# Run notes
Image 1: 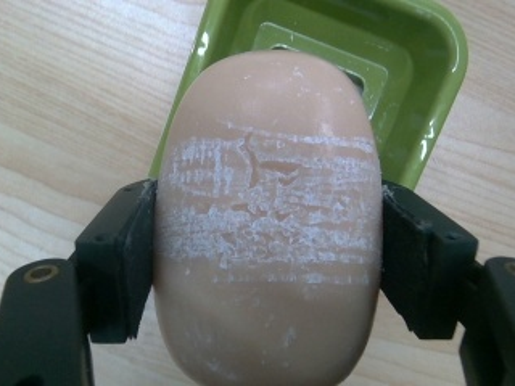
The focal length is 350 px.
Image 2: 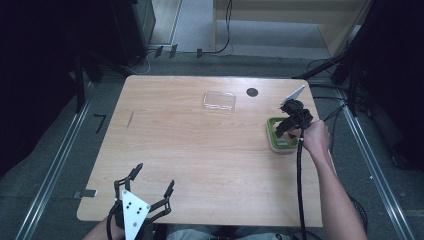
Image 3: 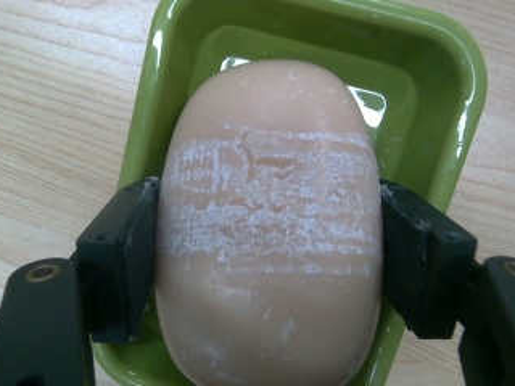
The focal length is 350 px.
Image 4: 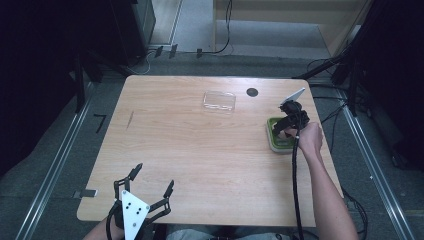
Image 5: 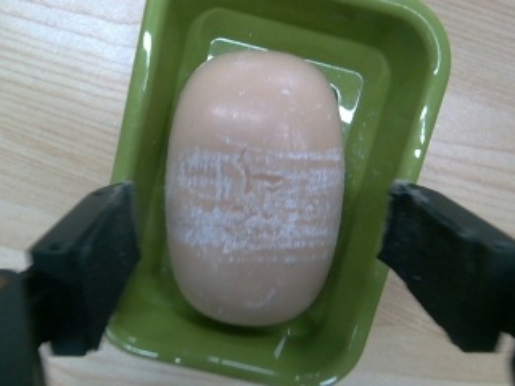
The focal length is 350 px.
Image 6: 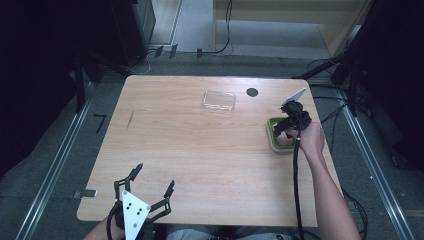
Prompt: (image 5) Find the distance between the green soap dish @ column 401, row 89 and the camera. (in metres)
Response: 0.115 metres.

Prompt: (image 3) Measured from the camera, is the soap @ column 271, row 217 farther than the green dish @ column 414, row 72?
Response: No.

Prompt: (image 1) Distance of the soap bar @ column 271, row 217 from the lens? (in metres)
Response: 0.066 metres.

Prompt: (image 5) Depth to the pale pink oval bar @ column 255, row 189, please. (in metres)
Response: 0.079 metres.

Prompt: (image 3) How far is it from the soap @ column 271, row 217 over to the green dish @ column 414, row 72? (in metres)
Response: 0.073 metres.

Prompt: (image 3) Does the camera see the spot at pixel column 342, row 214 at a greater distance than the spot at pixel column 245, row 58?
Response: No.

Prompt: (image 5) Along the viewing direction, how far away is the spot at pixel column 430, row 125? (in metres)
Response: 0.106 metres.

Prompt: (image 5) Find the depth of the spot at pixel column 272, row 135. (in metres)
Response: 0.077 metres.

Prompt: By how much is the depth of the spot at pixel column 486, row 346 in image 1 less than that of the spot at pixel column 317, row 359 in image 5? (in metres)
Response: 0.047 metres.

